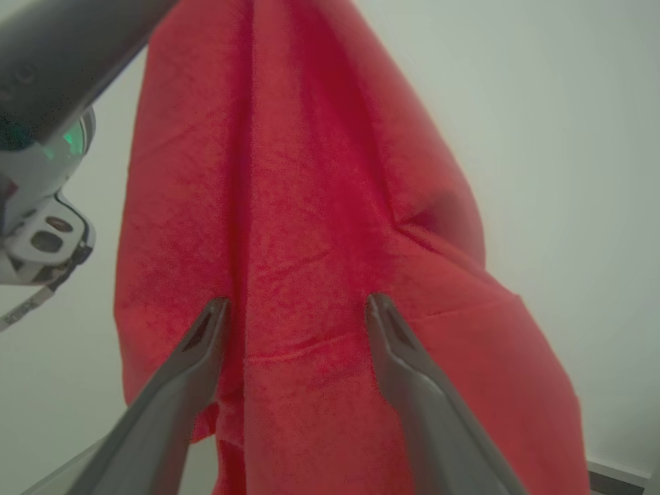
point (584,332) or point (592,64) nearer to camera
Point (592,64).
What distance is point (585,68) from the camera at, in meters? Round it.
0.47 m.
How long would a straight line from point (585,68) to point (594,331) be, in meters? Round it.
0.37 m.
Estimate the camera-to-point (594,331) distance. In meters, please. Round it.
0.54 m.
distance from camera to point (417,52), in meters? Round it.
0.57 m.
